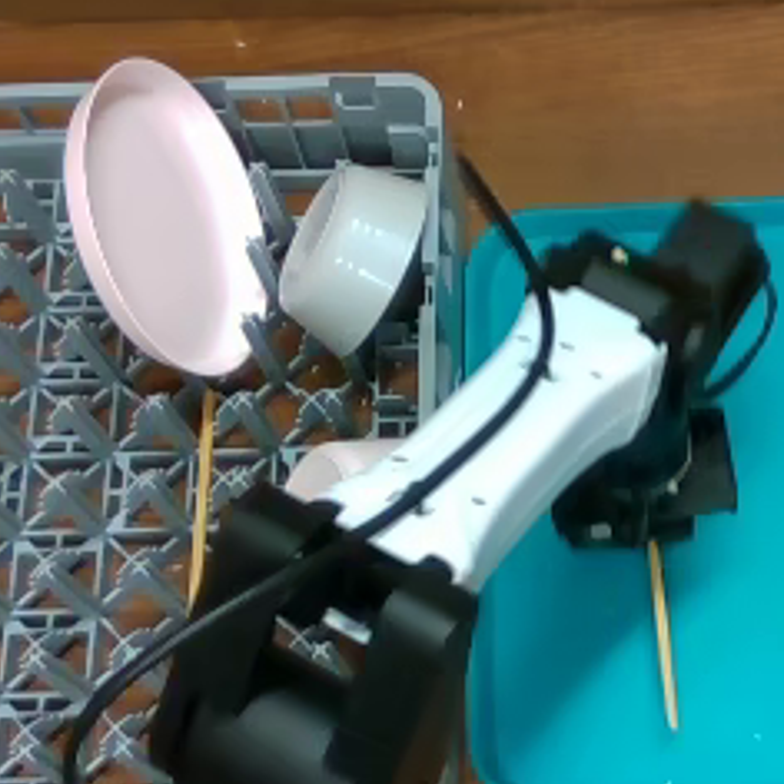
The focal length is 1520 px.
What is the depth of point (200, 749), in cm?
53.3
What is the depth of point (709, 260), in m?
0.736
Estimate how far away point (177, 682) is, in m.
0.530
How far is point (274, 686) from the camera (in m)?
0.538
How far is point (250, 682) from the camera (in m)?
0.522
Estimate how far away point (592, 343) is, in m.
0.622
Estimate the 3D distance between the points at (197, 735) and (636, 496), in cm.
31.9
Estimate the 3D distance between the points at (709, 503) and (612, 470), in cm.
7.0
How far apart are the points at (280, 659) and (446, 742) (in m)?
0.067
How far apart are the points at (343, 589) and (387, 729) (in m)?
0.060
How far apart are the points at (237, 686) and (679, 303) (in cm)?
25.5
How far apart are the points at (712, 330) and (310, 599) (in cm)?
22.2
